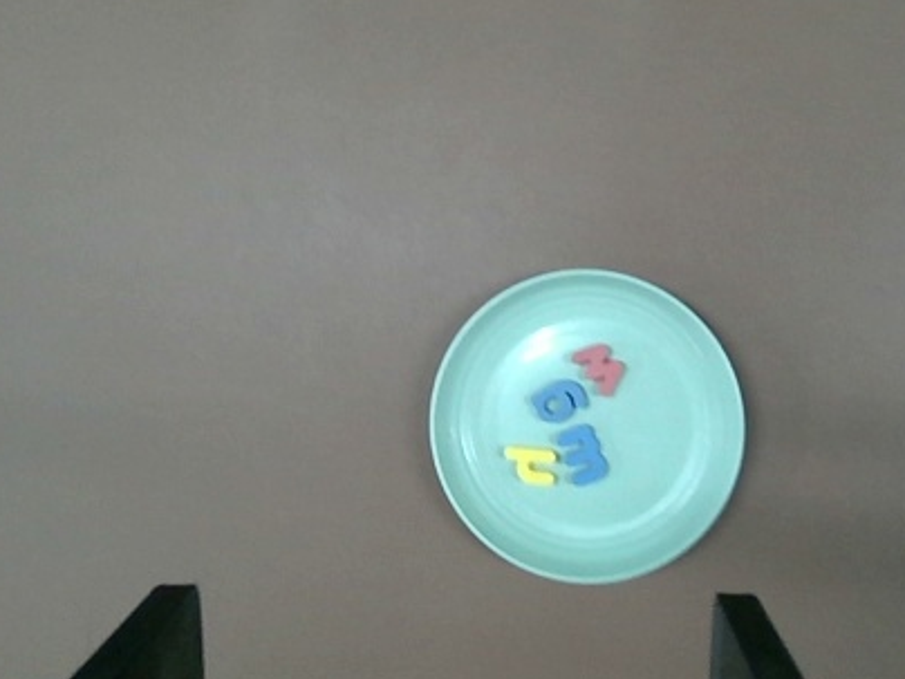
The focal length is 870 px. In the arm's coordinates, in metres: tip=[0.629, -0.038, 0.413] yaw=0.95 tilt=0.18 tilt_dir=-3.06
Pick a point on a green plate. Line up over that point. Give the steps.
Green plate: pixel (588, 408)
Going straight down, the gripper lands at: (575, 432)
Error right in the image ≈ 0.009 m
Error up in the image ≈ 0.015 m
Image right, in the arm's axes = (cos(yaw), sin(yaw)) = (cos(0.95), sin(0.95)) = (0.582, 0.813)
Image up, in the arm's axes = (-sin(yaw), cos(yaw)) = (-0.813, 0.582)
Move = error right × image right + error up × image up = 0.009 × (0.582, 0.813) + 0.015 × (-0.813, 0.582) = (-0.007, 0.016) m
Goal = tip + move = (0.629, -0.038) + (-0.007, 0.016) = (0.622, -0.022) m
Length of the move = √((-0.007)² + 0.016²) = 0.017 m
Lined up before the move (within 0.02 m)? 0.017 < 0.02, so yes
